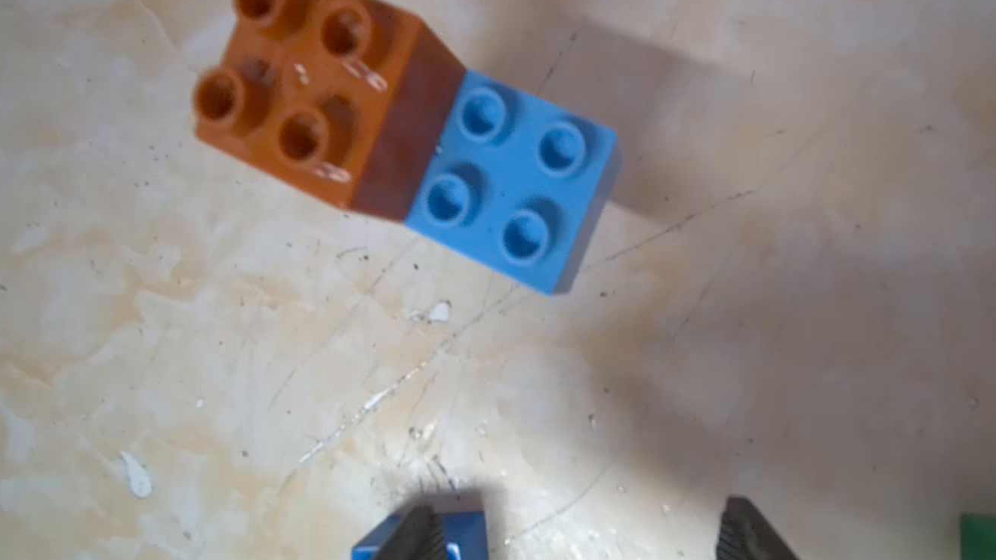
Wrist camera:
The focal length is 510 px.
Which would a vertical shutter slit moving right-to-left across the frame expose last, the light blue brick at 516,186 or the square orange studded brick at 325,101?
The square orange studded brick.
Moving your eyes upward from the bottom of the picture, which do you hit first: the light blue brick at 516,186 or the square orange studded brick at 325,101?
The light blue brick.
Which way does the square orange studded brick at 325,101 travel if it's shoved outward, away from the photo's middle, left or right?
Left.
